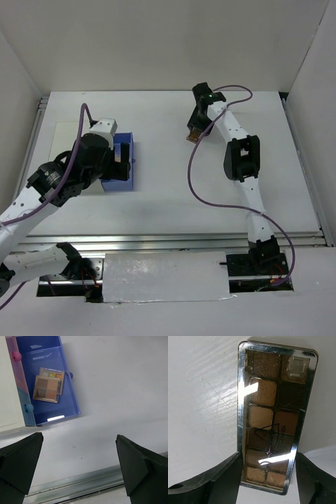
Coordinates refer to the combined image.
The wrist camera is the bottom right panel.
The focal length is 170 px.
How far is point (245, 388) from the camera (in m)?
0.119
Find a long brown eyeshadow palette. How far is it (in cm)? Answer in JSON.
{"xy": [270, 414], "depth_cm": 12.6}
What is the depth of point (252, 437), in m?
0.139
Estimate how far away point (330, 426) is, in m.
0.136
